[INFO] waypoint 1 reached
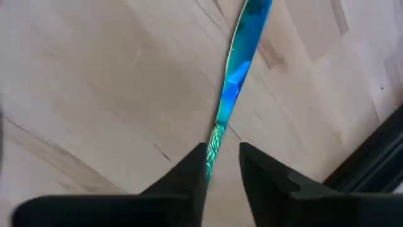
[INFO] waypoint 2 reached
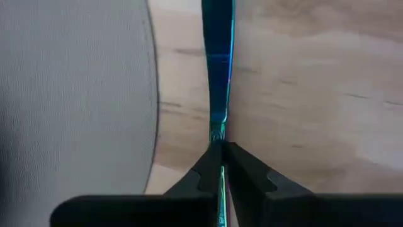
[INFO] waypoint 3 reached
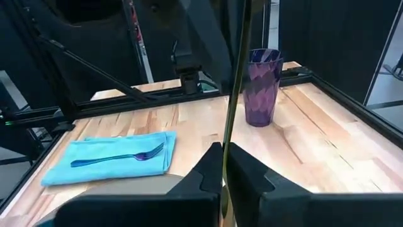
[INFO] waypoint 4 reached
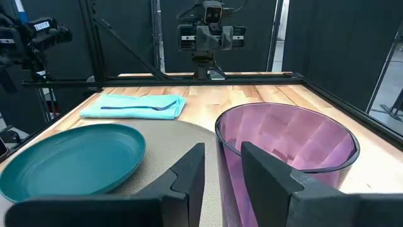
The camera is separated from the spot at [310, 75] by 160.3 centimeters.
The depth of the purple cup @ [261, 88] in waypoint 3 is 42.2 centimeters.
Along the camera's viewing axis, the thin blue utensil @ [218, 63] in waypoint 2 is 10.4 centimeters out.
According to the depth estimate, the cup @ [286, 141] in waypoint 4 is 17.2 centimeters from the camera.
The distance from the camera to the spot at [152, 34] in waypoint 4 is 139.1 centimeters.
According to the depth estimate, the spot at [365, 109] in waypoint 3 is 46.0 centimeters from the camera.
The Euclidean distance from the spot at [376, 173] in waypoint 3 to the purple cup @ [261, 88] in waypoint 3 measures 24.0 centimeters.
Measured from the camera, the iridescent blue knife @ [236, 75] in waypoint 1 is 14.8 centimeters away.
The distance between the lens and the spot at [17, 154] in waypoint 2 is 14.0 centimeters.
